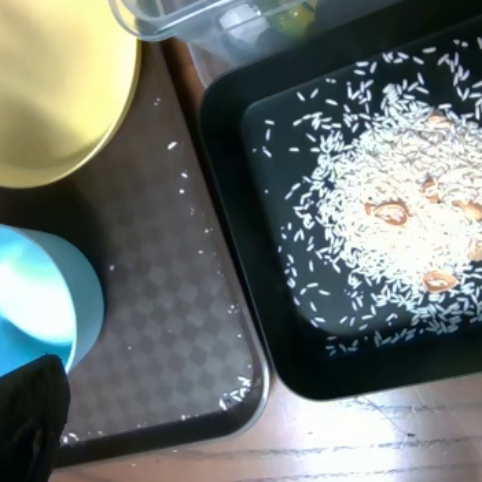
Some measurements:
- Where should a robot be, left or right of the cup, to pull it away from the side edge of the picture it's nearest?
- right
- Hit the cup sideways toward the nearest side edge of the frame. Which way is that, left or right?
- left
